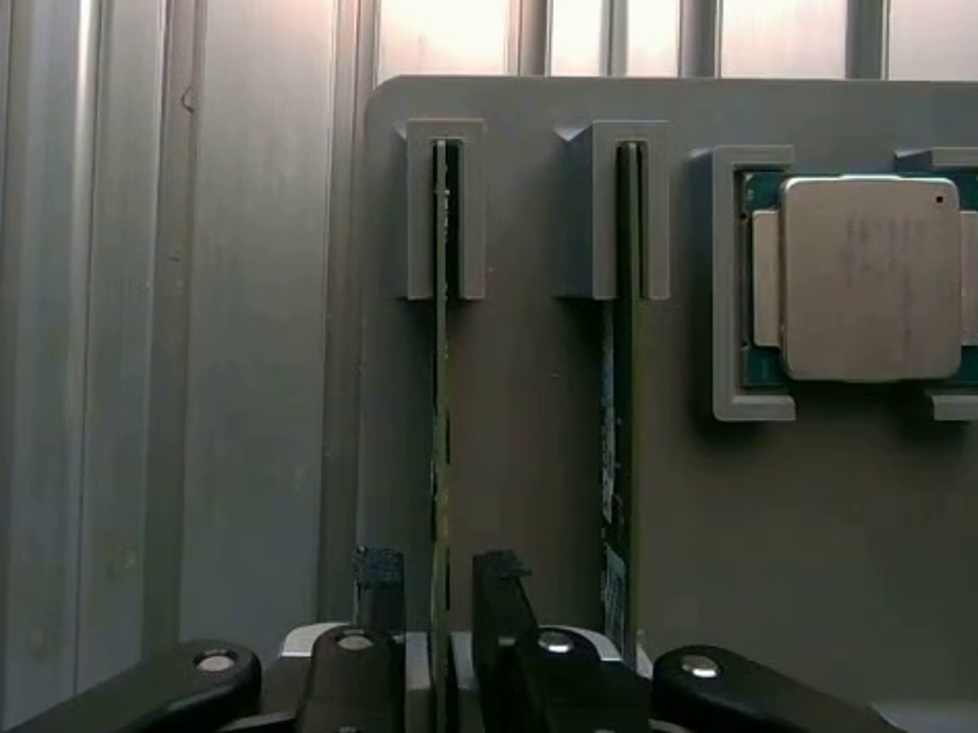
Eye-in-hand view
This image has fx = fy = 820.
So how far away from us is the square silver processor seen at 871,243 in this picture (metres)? 0.168 m.
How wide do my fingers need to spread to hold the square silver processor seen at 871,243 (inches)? 1.5 in.
